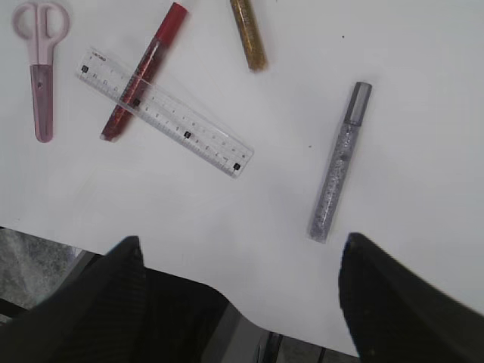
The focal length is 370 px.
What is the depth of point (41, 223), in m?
0.356
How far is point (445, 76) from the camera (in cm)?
27.9
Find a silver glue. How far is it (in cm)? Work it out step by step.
Pixel: (340, 162)
Edges: (315, 240), (364, 82)
Size in pixels = √((364 − 315)² + (240 − 82)²) = 165 px
True size ≈ 12.8 cm
Distance = focal length × true size / size in pixels = 370 × 12.8 / 165 = 28.7 cm
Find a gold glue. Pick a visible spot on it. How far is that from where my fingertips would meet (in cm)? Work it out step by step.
Where the fingertips would meet: at (240, 244), depth ≈ 12.1 cm
Gold glue: at (249, 34), depth ≈ 29.0 cm
Ahead = object depth − fingertip depth = 29.0 − 12.1 = 16.9 cm
Right of the fingertips ≈ 0.5 cm
Down from the fingertips ≈ -12.9 cm
Straight-line distance = √(ahead² + right² + down²) = √(16.9² + 0.5² + (-12.9)²) = 21.3 cm
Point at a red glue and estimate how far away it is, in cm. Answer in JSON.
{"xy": [144, 72], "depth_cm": 31.0}
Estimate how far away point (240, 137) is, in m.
0.312
